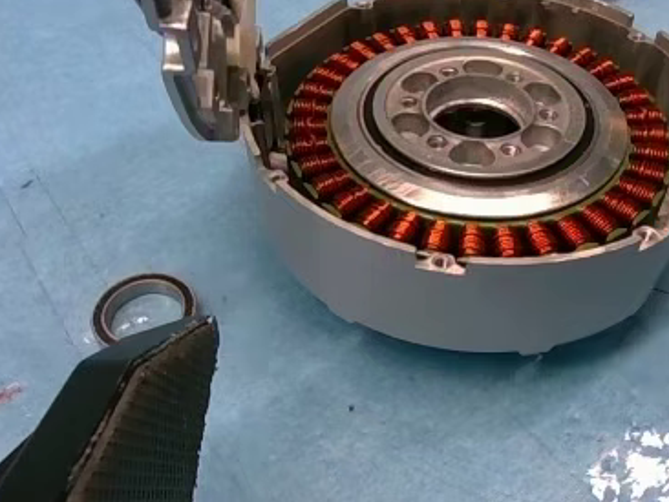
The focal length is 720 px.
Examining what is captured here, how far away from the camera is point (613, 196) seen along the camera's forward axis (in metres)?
0.127

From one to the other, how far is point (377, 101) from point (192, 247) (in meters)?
0.053

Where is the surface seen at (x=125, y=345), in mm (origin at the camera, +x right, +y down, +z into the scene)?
(-25, 12, 90)

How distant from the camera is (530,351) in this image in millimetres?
126

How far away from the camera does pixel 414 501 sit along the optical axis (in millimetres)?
121

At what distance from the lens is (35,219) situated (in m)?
0.171

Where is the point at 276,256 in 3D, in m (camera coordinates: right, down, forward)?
(-0.012, 0.001, 0.161)

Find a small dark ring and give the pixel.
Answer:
(143, 307)

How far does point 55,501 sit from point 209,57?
0.064 metres

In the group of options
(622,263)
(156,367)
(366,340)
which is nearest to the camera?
(156,367)

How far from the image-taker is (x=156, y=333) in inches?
3.75

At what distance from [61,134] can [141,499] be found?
0.450 ft

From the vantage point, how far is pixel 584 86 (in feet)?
0.486

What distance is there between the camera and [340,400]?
0.136 metres

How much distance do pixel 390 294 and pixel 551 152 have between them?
4.3 centimetres

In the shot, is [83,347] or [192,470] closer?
[192,470]

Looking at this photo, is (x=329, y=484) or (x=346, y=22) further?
(x=346, y=22)

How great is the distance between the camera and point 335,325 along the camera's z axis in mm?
147
